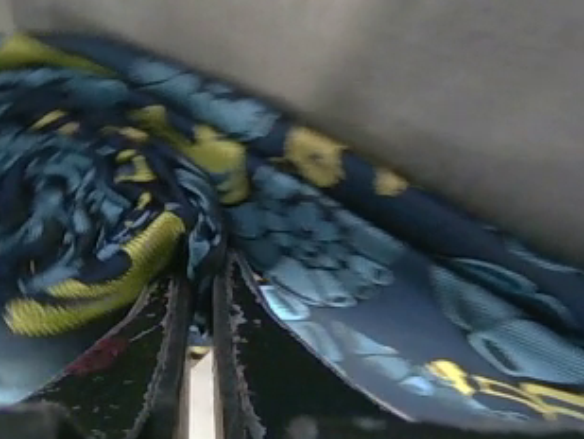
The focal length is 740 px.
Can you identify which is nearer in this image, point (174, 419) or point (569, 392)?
point (174, 419)

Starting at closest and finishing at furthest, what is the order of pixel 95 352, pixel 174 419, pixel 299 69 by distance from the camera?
pixel 174 419, pixel 95 352, pixel 299 69

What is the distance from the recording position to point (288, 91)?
11.9 cm

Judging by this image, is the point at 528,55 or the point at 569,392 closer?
the point at 528,55

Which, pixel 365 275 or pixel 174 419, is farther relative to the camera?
pixel 365 275

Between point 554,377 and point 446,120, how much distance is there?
4.7 centimetres

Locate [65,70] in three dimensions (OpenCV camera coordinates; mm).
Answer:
(-41, -27, 130)

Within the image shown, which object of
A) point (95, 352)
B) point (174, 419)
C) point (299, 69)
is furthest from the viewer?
point (299, 69)

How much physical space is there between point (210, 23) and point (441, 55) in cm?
3.7

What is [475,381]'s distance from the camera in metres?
0.13

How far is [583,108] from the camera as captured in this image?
9.8 cm

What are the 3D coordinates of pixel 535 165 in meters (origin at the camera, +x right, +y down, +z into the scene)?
(0.034, -0.008, 0.108)

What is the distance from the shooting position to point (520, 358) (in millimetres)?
126

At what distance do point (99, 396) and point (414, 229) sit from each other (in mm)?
63

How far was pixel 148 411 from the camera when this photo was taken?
7.5cm

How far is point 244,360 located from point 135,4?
0.06 metres

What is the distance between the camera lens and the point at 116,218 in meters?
0.13

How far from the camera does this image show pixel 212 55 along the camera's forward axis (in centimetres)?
12.1

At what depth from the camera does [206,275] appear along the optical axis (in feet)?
0.42

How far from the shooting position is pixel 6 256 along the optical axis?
0.408 ft

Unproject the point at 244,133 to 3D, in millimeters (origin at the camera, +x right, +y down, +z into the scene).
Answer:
(-8, -15, 125)

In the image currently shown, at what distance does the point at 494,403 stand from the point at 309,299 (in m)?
0.04

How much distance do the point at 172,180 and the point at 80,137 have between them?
0.062 ft
